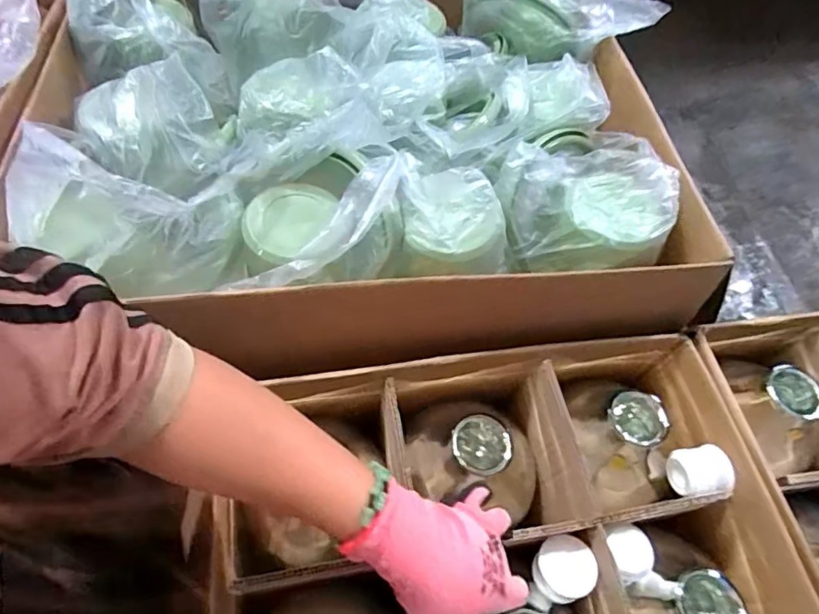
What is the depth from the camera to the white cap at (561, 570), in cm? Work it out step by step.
Edges: (565, 534), (565, 605)
Real size across the view: about 5.7 cm
Size in pixels = 605 - 534 = 71 px
Focal length: about 530 px
Distance = focal length * real size / size in pixels = 530 * 5.7 / 71 = 42.5 cm
